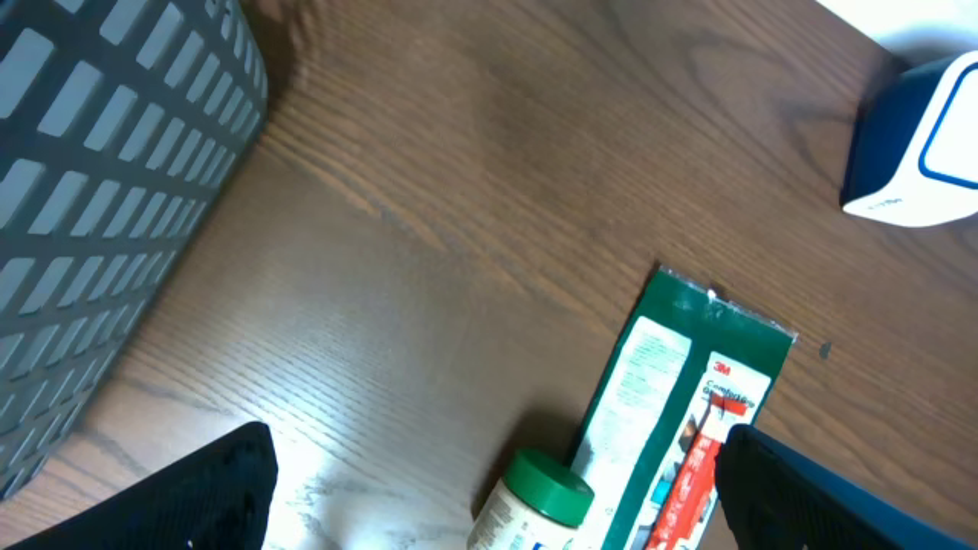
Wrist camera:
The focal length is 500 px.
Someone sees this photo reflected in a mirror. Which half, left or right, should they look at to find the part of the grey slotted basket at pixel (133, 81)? Right.
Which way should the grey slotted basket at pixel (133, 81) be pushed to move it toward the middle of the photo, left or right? Right.
